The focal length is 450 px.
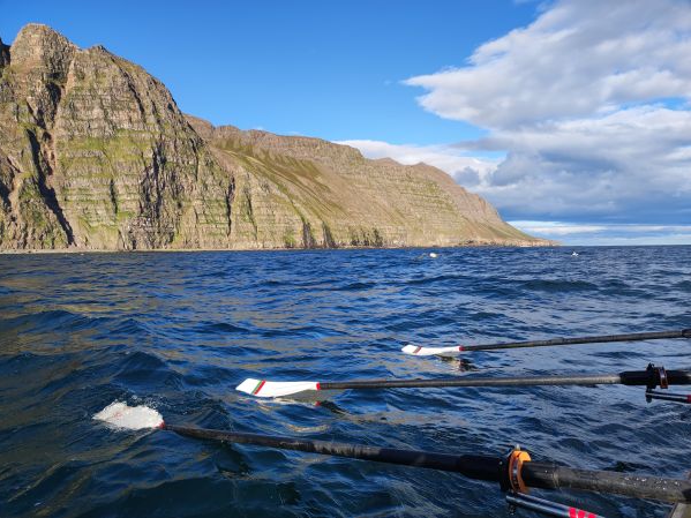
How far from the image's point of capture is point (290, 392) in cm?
847

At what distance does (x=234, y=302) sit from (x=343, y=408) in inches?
595

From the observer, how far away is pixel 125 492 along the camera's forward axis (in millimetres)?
5195

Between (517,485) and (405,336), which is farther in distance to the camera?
(405,336)

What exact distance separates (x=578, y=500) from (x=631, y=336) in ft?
18.8

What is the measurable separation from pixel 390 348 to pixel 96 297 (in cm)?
1662

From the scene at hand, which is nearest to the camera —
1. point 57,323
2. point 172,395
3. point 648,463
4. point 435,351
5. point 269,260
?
point 648,463

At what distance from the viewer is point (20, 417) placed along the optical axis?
24.0 ft

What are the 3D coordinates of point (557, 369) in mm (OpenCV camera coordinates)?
(5001, 2615, 10614)

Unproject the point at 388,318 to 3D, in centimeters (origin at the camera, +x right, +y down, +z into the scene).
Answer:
(173, 244, 1825)

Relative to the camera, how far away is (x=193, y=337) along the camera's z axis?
13.9 m

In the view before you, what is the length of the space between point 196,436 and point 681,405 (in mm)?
8573

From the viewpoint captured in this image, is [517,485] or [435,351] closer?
[517,485]

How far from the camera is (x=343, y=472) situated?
5.90m

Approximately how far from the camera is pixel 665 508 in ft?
16.6

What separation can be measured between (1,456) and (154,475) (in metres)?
2.32

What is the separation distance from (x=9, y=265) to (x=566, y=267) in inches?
2587

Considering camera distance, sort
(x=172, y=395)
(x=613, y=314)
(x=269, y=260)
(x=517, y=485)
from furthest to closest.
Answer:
(x=269, y=260)
(x=613, y=314)
(x=172, y=395)
(x=517, y=485)

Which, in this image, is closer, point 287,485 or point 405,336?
point 287,485

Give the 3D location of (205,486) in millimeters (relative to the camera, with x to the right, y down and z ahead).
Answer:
(-1650, 2690, 5321)

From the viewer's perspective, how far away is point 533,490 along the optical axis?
17.9ft

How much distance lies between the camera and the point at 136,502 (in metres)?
5.00

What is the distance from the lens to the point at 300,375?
10505 millimetres
